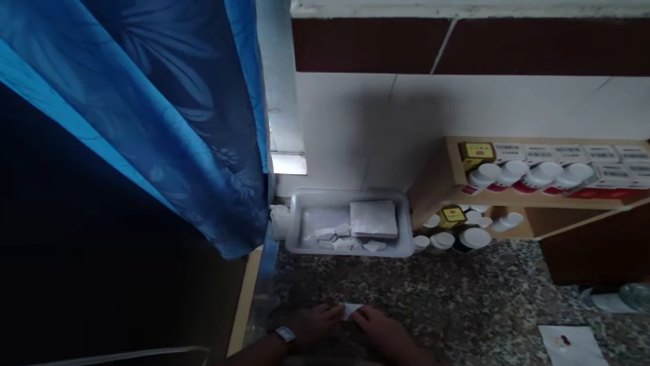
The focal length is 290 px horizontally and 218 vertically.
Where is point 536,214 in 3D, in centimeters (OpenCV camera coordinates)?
(48.5, 9.9, 69.7)

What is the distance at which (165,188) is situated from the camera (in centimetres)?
48.0

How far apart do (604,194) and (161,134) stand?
66.6 centimetres

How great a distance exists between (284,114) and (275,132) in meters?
0.077

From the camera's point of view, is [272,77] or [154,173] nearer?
[154,173]

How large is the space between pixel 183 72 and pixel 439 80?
0.300m

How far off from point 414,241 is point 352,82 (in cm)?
41.6

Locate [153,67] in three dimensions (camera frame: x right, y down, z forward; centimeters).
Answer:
(-13.7, -12.0, 24.1)

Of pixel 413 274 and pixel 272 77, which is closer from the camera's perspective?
pixel 272 77

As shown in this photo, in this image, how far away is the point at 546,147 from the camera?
1.552 ft

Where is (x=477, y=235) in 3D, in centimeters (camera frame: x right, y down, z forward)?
(30.5, 14.3, 59.8)

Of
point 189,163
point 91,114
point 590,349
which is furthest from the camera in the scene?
point 590,349

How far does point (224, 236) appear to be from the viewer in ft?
2.390

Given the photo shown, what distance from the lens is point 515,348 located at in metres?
0.537

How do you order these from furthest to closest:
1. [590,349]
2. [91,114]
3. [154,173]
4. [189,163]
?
[590,349] > [189,163] > [154,173] > [91,114]

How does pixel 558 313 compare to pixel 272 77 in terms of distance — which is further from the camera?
pixel 558 313

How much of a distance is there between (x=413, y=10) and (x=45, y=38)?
0.333 meters

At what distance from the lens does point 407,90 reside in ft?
1.340

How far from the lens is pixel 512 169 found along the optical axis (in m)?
0.449

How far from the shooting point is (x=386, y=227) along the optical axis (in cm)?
65.5

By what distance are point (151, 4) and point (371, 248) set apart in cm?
61.4

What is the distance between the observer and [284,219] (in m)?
0.675

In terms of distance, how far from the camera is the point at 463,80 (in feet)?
1.290
